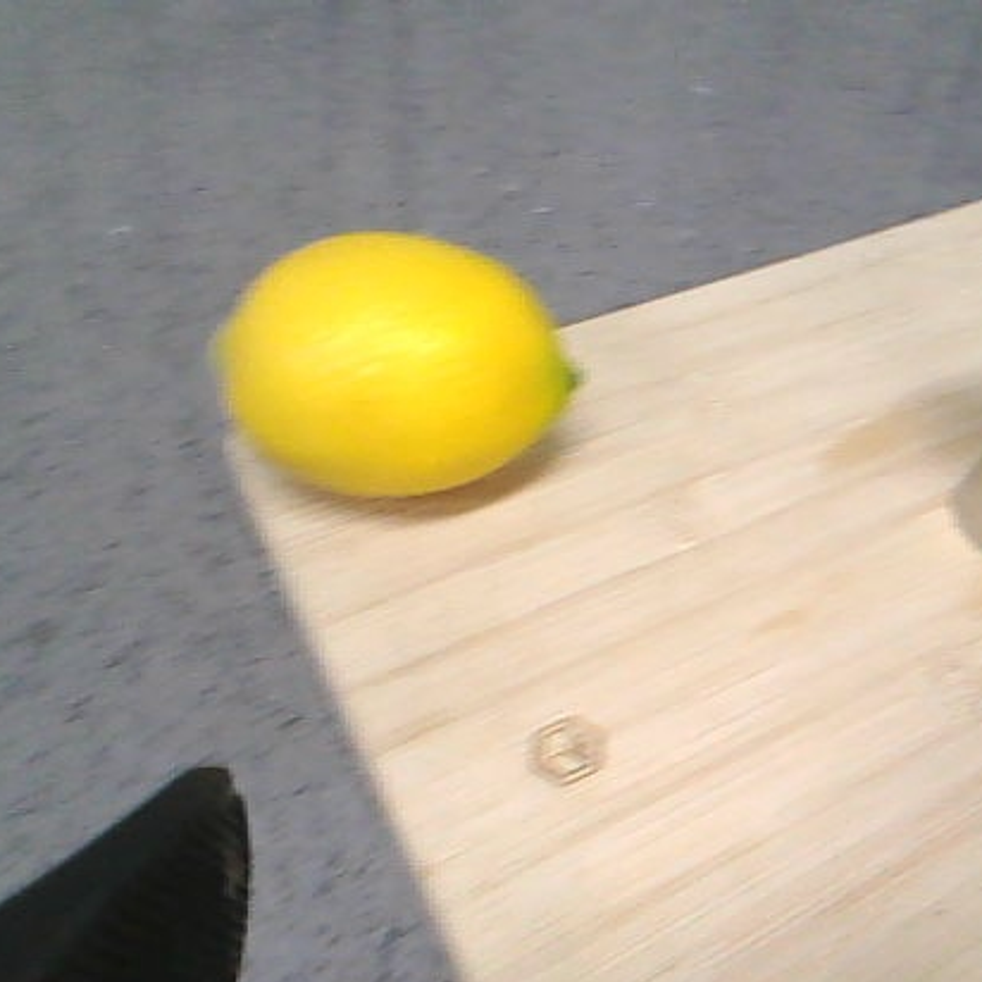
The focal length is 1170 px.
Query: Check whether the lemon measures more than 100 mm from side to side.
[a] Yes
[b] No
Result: b
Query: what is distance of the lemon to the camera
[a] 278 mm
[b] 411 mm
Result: a
